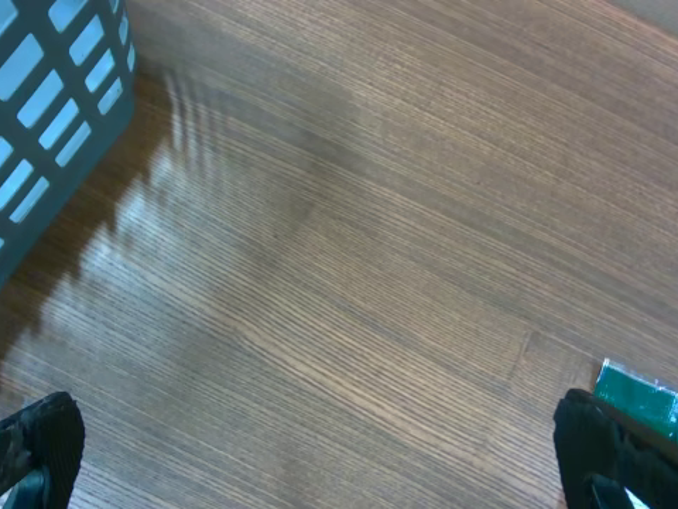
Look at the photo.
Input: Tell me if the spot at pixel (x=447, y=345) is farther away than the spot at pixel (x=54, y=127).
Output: Yes
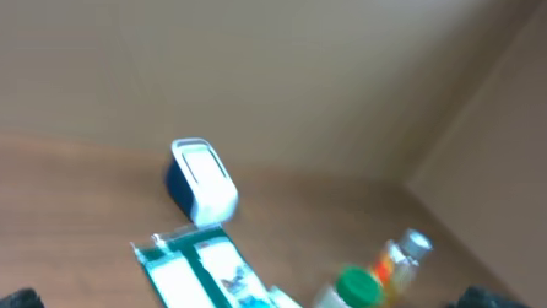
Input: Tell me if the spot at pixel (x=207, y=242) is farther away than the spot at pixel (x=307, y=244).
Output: No
